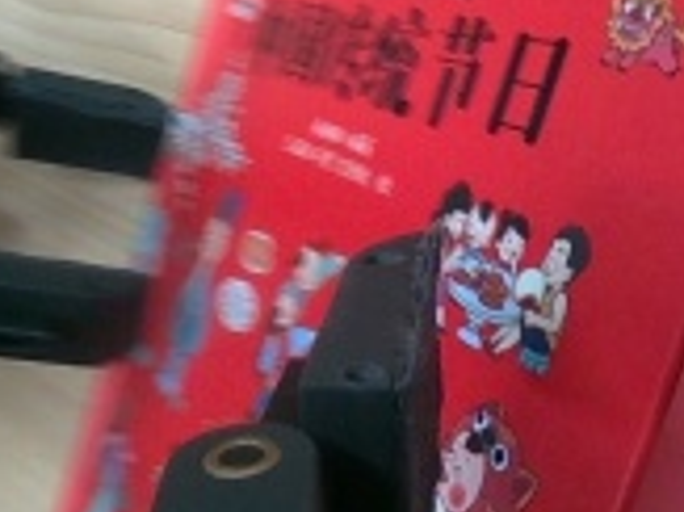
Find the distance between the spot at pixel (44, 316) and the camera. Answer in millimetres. 196 mm
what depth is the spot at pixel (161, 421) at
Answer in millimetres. 215 mm
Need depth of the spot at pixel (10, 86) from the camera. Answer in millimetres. 240 mm
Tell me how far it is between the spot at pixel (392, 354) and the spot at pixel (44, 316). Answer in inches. 5.5 in
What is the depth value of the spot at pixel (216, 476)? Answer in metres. 0.066 m
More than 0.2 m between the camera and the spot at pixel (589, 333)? no
